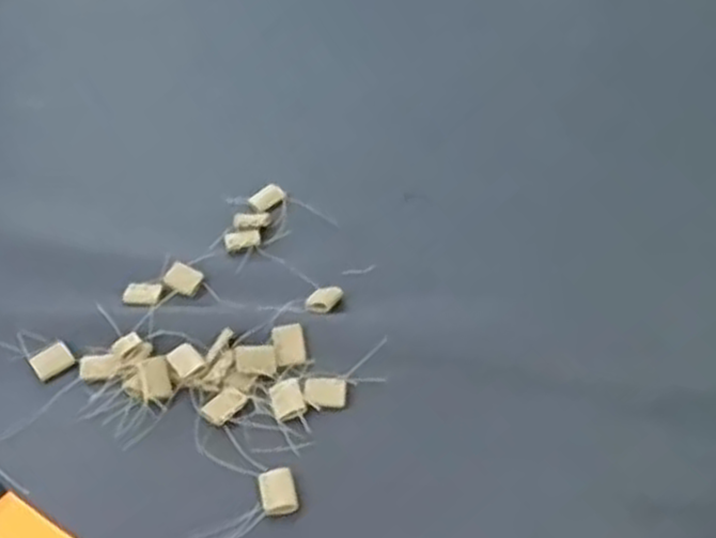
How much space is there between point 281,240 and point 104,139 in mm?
177

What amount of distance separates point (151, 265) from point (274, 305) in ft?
0.256

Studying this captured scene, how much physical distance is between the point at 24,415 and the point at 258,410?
0.115 metres

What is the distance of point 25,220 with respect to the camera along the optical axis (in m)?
0.503

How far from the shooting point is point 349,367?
410mm

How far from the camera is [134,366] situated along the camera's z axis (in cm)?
40.7

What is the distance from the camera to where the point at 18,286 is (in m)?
0.462

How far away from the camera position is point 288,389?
0.398 meters

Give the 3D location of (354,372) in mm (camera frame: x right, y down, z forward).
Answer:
(-2, 50, 408)

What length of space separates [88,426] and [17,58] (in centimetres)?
38.4

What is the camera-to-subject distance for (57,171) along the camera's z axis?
1.779 feet

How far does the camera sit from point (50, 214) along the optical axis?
509 mm

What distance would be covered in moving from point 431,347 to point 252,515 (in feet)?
0.388

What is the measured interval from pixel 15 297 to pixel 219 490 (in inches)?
7.00

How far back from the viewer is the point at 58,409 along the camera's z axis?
40.3 cm

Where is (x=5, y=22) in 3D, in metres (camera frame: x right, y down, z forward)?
(-0.291, -0.202, 0.699)

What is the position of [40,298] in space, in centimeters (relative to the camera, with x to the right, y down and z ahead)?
(-17.3, 1.7, 45.3)

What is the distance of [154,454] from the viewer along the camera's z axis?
14.88 inches
